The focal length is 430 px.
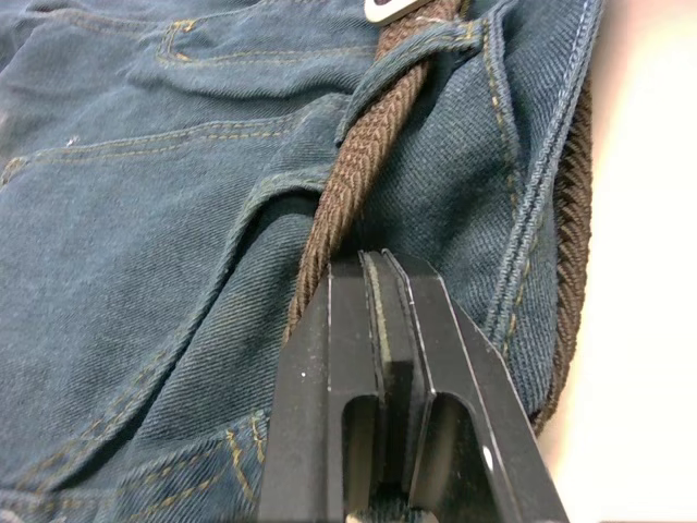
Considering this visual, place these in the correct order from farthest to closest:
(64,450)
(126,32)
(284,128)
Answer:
(126,32) > (284,128) > (64,450)

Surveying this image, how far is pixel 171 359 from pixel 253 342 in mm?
26

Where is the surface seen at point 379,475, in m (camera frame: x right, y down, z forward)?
(0.005, 0.032, 0.063)

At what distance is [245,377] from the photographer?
0.304ft

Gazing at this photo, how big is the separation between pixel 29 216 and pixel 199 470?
0.463 feet

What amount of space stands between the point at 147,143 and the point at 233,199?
62 mm

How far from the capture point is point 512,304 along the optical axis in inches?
3.08

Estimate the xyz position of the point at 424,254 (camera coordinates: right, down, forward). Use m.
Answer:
(0.018, -0.001, 0.097)

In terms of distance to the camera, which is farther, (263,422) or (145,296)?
(145,296)

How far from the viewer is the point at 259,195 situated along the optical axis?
0.114 m

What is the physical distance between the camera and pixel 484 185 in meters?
0.090

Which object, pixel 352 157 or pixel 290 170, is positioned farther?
pixel 290 170

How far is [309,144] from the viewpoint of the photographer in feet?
0.399

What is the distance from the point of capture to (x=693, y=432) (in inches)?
3.58

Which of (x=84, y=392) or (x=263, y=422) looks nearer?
(x=263, y=422)

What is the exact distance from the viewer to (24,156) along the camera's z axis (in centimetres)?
19.7

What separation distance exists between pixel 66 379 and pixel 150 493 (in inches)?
2.05

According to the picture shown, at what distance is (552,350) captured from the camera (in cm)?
8.1

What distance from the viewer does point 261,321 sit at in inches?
3.79

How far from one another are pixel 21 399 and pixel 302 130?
112mm

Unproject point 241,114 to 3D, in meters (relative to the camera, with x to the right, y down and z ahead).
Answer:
(-0.036, -0.050, 0.149)

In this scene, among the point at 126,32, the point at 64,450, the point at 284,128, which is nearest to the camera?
the point at 64,450
